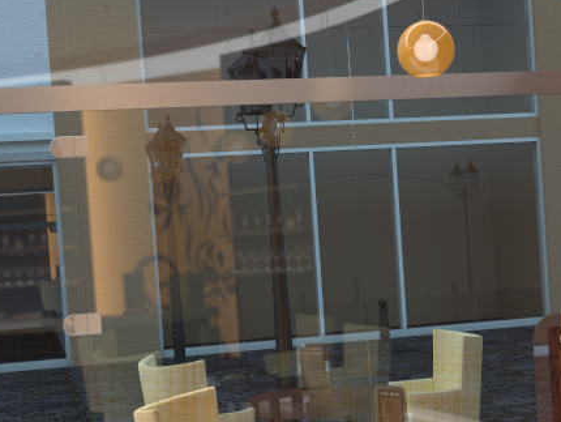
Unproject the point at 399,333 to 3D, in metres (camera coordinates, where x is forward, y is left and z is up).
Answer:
(6.95, -0.72, -0.74)

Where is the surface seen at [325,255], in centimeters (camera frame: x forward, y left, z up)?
(687, -27, -26)

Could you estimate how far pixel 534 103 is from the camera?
720cm

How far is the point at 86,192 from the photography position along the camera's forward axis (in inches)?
259

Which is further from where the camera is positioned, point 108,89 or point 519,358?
point 519,358

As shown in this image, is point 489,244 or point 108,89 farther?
point 489,244

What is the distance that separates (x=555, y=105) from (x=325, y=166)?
1.54 meters

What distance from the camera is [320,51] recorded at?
6912mm

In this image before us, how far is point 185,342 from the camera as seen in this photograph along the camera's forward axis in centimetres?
666

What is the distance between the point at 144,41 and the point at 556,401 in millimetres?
4926

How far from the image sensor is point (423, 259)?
700cm

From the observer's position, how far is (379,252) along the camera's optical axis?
6939 millimetres

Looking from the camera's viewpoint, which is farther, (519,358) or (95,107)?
(519,358)

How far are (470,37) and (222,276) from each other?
2.12 m

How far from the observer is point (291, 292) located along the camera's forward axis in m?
6.81

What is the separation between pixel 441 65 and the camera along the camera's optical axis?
235 inches

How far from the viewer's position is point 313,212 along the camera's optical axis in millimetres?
6864

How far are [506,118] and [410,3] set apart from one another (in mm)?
921

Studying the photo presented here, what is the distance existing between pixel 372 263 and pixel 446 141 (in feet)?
2.88

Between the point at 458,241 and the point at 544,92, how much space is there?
3.56 ft

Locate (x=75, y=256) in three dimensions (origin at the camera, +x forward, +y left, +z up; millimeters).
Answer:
(6554, 1156, -259)
